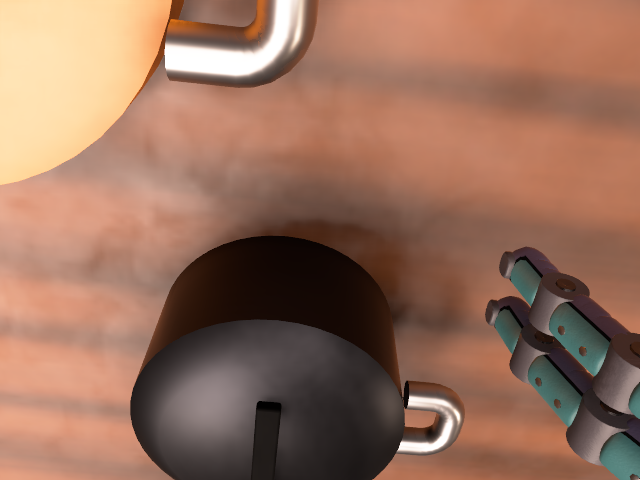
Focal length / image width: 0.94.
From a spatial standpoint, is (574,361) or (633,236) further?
(633,236)

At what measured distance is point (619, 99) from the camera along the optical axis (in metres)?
0.20

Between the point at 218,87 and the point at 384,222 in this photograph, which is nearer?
the point at 218,87

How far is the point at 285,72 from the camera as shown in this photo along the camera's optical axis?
16.1 centimetres

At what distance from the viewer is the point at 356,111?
0.20m

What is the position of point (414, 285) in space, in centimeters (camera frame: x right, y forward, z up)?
(3.8, 24.0, -1.8)

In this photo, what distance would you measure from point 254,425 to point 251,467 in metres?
0.02

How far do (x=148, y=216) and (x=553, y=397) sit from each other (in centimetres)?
15.3

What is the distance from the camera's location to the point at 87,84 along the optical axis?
0.575 ft

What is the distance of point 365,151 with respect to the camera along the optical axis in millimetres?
210

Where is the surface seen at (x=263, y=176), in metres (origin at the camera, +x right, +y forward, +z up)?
(-0.020, 0.216, 0.023)

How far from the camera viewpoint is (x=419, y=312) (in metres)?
0.25

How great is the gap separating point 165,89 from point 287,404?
4.34 inches

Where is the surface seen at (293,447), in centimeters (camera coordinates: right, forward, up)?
(-0.9, 20.6, -7.0)

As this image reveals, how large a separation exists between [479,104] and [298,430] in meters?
0.12

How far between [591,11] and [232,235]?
0.464 ft

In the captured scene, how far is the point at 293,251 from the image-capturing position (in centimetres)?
22.1

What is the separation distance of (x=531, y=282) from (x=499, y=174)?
81mm

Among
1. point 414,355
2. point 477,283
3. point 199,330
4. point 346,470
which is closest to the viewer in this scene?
point 199,330

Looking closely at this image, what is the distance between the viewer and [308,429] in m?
0.20

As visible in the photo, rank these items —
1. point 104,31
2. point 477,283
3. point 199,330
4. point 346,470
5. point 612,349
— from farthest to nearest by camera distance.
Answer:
point 477,283
point 346,470
point 199,330
point 104,31
point 612,349

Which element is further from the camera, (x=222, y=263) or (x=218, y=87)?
(x=222, y=263)

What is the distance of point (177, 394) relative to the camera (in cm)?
19.3
